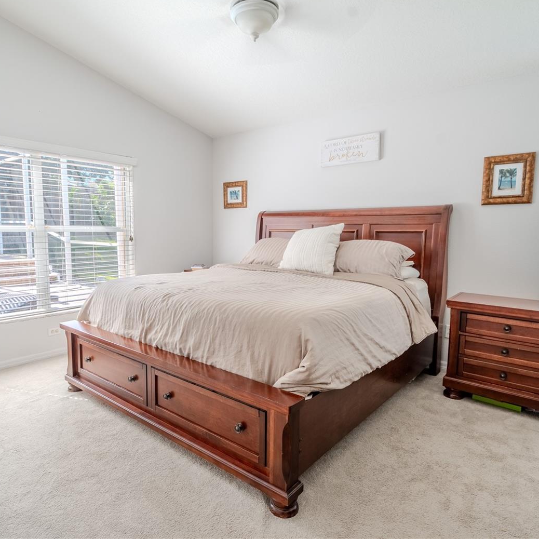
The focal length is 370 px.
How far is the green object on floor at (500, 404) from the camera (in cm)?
234.8
